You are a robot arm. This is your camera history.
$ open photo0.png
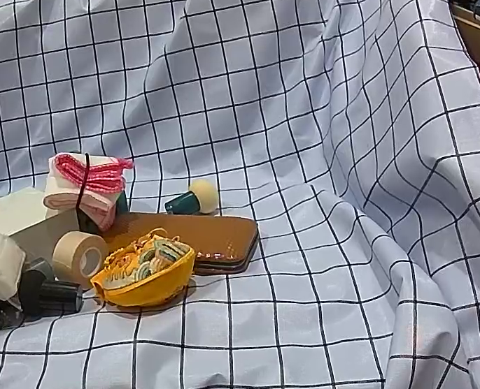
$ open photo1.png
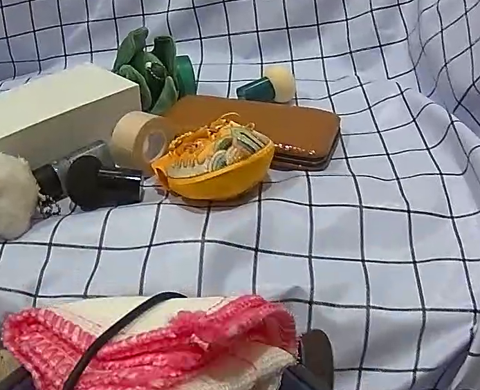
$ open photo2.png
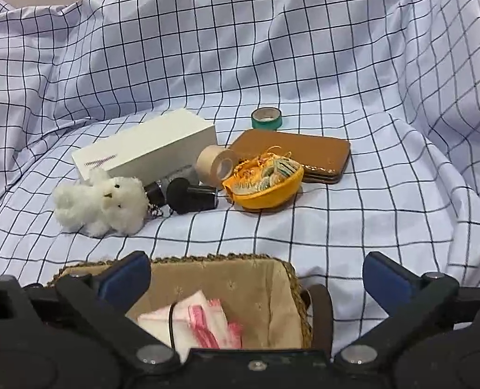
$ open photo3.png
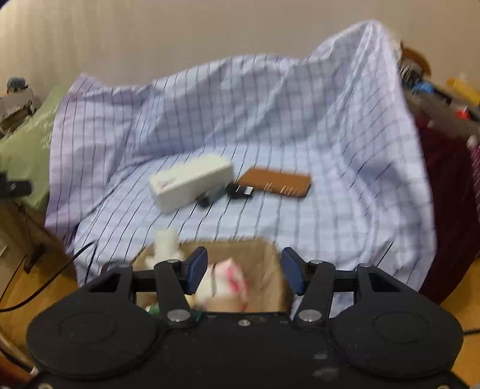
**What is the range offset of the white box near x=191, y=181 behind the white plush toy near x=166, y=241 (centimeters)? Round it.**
11 cm

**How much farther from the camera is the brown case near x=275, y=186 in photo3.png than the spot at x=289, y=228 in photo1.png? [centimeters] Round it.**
12 cm

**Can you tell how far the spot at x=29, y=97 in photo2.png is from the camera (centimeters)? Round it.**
54 cm

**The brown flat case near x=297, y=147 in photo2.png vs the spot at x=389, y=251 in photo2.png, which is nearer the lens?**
The spot at x=389, y=251 in photo2.png

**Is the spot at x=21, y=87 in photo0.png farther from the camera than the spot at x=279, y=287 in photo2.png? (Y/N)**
Y

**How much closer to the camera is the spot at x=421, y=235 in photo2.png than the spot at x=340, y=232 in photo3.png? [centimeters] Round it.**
5 cm

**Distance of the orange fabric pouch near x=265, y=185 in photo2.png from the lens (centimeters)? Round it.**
33 cm

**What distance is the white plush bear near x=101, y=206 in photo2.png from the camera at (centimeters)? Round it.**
34 cm

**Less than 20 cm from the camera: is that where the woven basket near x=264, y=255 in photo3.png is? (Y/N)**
N

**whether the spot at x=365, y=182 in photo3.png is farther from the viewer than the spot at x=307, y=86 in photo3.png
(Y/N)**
N

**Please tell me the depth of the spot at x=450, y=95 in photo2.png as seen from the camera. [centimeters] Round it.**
33 cm

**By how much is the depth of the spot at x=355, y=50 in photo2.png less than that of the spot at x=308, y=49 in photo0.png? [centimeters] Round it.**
12 cm

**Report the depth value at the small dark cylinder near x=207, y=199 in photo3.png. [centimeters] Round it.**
44 cm

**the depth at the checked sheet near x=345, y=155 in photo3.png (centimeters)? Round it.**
51 cm

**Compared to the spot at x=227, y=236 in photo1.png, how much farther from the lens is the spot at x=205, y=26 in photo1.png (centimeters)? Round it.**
26 cm

